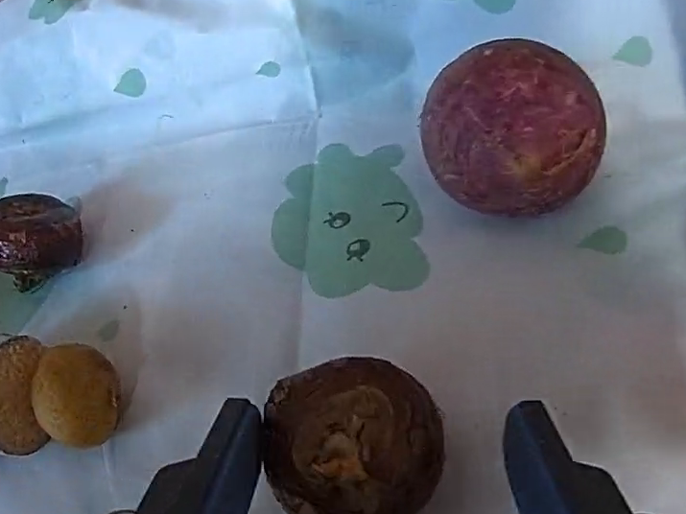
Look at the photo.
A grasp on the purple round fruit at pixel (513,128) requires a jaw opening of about 5.0 cm.
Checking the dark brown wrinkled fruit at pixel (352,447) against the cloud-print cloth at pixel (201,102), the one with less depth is the dark brown wrinkled fruit.
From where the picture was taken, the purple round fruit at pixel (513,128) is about 13.8 cm away.
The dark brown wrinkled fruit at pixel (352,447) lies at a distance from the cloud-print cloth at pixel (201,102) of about 15.7 cm.
